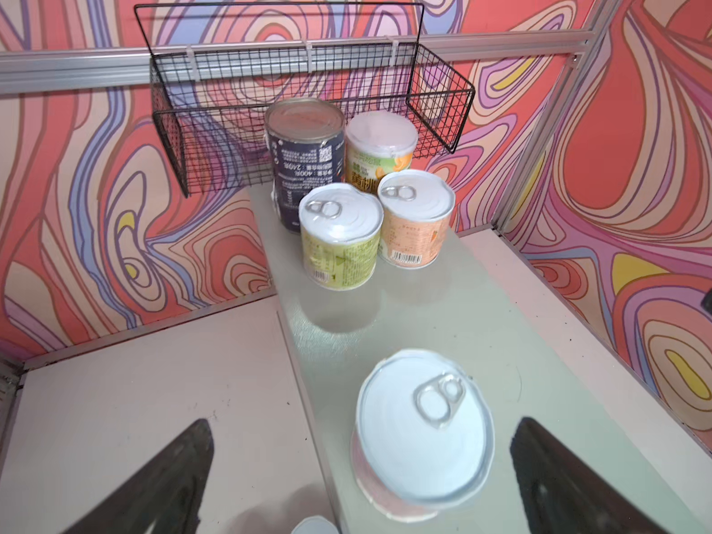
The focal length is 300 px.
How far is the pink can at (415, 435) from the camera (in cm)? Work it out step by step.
True size ≈ 7.5 cm
Edges: (354, 428), (494, 446)
Size in the image = √((494 − 354)² + (446 − 428)²) = 141 px
Distance from the camera = focal length × true size / size in the image = 300 × 7.5 / 141 = 16.0 cm
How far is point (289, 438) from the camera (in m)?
0.53
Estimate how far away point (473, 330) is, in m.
0.28
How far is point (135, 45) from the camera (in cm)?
37.8
